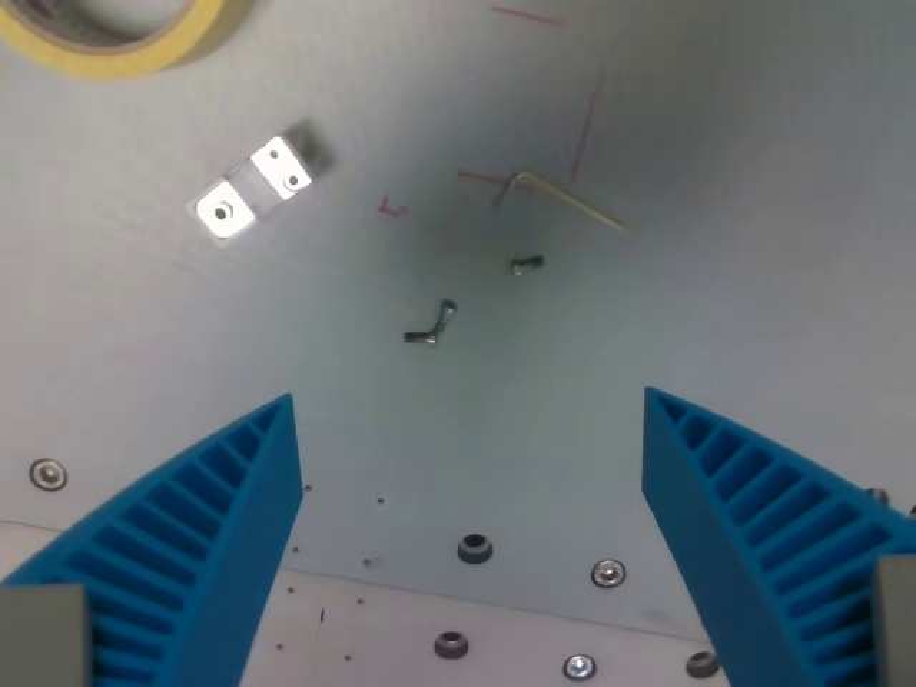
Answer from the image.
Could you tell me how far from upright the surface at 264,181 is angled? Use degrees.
Approx. 76 deg.

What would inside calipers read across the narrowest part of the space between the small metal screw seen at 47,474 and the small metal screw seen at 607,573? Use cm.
Approx. 26.4cm.

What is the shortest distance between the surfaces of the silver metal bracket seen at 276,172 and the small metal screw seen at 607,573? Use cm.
Approx. 23.8cm.

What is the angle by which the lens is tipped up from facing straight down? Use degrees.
Approx. 21 deg.

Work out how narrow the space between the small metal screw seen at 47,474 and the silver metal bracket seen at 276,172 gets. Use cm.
Approx. 15.2cm.

